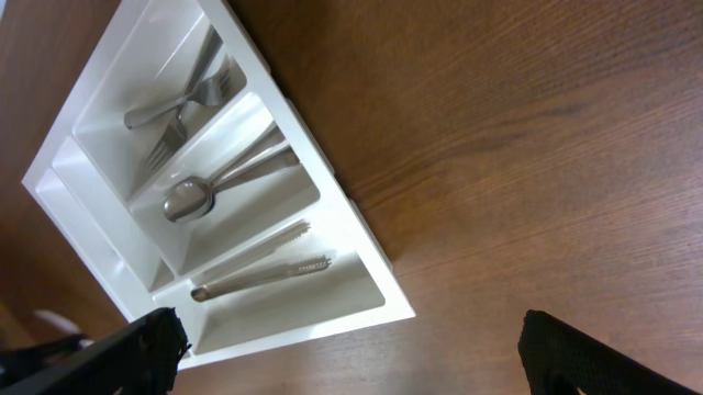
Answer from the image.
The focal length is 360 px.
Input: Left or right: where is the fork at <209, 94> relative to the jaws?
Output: I'd say left.
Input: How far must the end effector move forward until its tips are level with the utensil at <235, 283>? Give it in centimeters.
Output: 27.6 centimeters in the pointing direction.
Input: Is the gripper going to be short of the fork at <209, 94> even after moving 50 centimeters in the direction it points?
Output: No.
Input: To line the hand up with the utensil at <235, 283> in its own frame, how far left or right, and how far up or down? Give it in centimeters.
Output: Shift 13.9 centimeters to the left and 20.4 centimeters down.
